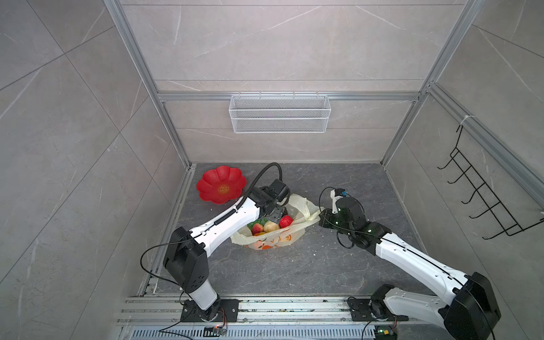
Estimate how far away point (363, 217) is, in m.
0.619
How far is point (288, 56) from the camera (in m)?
0.815
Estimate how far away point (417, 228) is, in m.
1.014
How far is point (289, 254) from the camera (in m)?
0.886
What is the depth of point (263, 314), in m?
0.747
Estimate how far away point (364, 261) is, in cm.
87.2
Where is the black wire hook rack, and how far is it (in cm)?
(482, 193), 68.9 cm
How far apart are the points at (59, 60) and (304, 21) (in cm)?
73.3
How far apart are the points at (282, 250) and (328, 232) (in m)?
0.234
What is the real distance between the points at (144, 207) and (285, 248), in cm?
62.3
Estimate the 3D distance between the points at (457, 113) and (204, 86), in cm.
100.3
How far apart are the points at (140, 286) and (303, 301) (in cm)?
67.1
